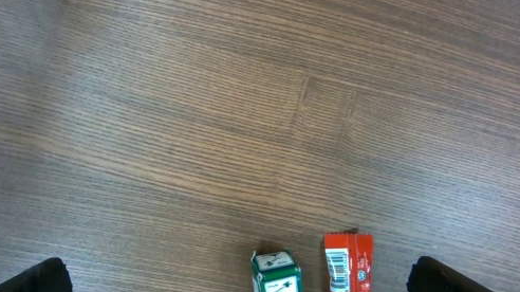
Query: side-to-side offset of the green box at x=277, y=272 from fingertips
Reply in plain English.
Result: Estimate: 2.4cm right.
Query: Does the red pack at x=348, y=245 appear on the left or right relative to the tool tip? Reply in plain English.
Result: Going by the photo, right.
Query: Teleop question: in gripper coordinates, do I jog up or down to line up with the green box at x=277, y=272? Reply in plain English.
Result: Move the gripper down.
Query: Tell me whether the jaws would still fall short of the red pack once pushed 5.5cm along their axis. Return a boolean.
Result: true
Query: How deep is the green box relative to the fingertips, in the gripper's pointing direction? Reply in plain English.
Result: 9.6cm from the fingertips.
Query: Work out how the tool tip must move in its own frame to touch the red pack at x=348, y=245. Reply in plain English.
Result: Move the gripper 7.7cm right, 9.5cm down and 12.3cm forward.
